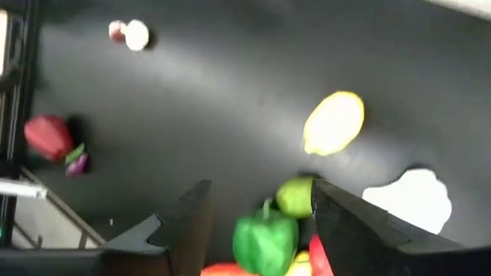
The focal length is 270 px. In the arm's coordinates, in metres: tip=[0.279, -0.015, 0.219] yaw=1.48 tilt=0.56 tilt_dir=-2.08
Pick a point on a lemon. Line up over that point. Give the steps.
Lemon: at (334, 123)
Where the gripper would land: (346, 145)
Offset right in the image ≈ -0.012 m
Offset up in the image ≈ 0.021 m
Image right, in the arm's axes = (cos(yaw), sin(yaw)) = (cos(1.48), sin(1.48)) = (0.091, 0.996)
Image up, in the arm's axes = (-sin(yaw), cos(yaw)) = (-0.996, 0.091)
Move = offset right × image right + offset up × image up = -0.012 × (0.091, 0.996) + 0.021 × (-0.996, 0.091) = (-0.022, -0.010) m
New position = tip + move = (0.279, -0.015) + (-0.022, -0.010) = (0.257, -0.025) m
Distance to move = √((-0.022)² + (-0.010)²) = 0.024 m
Lined up before the move (within 0.02 m)? 0.024 ≥ 0.02, so no
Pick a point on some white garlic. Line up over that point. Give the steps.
White garlic: at (410, 199)
Where the gripper would land: (346, 145)
Offset right in the image ≈ 0.059 m
Offset up in the image ≈ -0.046 m
Image right, in the arm's axes = (cos(yaw), sin(yaw)) = (cos(1.48), sin(1.48)) = (0.091, 0.996)
Image up, in the arm's axes = (-sin(yaw), cos(yaw)) = (-0.996, 0.091)
Move = offset right × image right + offset up × image up = 0.059 × (0.091, 0.996) + (-0.046) × (-0.996, 0.091) = (0.051, 0.055) m
New position = tip + move = (0.279, -0.015) + (0.051, 0.055) = (0.330, 0.040) m
Distance to move = √(0.051² + 0.055²) = 0.075 m
Lined up before the move (within 0.02 m)? 0.075 ≥ 0.02, so no
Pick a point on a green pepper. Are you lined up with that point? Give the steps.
Green pepper: at (265, 241)
Where the gripper would land: (346, 145)
Offset right in the image ≈ -0.073 m
Offset up in the image ≈ -0.108 m
Image right, in the arm's axes = (cos(yaw), sin(yaw)) = (cos(1.48), sin(1.48)) = (0.091, 0.996)
Image up, in the arm's axes = (-sin(yaw), cos(yaw)) = (-0.996, 0.091)
Move = offset right × image right + offset up × image up = -0.073 × (0.091, 0.996) + (-0.108) × (-0.996, 0.091) = (0.101, -0.083) m
New position = tip + move = (0.279, -0.015) + (0.101, -0.083) = (0.380, -0.098) m
Distance to move = √(0.101² + (-0.083)²) = 0.131 m
Lined up (within 0.02 m)? 0.131 ≥ 0.02, so no
